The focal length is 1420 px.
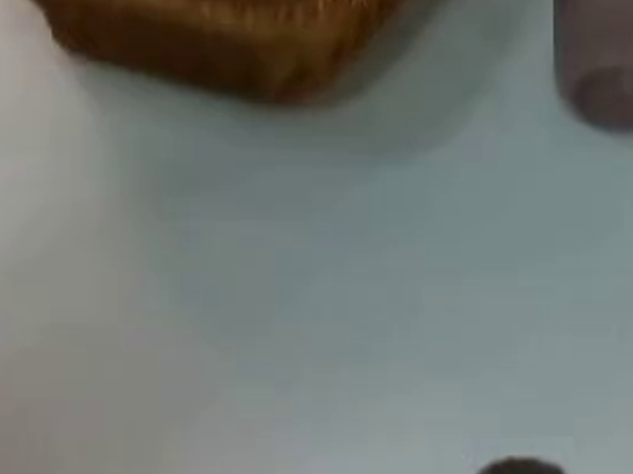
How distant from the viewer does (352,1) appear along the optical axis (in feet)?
2.04

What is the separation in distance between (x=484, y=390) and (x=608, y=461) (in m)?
0.05

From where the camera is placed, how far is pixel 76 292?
23.13 inches

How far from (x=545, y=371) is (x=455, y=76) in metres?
0.19

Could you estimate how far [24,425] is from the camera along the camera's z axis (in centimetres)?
54.0

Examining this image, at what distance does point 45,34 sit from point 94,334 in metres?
0.21

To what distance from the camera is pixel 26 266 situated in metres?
0.60

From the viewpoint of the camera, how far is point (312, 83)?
65.2 cm

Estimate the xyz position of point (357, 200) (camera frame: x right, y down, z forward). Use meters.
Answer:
(0.018, -0.016, 0.615)

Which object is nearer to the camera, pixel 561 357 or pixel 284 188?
pixel 561 357

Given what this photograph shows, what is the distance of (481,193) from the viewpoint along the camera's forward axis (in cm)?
61.1

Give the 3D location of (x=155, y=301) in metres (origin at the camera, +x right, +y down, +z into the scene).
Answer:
(-0.064, 0.026, 0.581)

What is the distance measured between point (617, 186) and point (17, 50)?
30.2 cm

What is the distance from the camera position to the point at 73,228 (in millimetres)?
615

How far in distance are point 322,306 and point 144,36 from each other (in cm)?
16.4

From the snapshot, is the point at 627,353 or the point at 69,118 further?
the point at 69,118

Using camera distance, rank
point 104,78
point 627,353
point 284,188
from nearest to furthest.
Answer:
point 627,353 → point 284,188 → point 104,78

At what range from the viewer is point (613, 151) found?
0.62 meters

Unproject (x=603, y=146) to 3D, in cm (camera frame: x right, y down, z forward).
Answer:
(12.8, -4.0, 62.8)

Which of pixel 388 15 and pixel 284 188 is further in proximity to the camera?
pixel 388 15

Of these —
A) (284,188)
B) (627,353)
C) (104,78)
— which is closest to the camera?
(627,353)

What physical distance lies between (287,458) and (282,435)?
11 millimetres

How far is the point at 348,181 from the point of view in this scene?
624mm
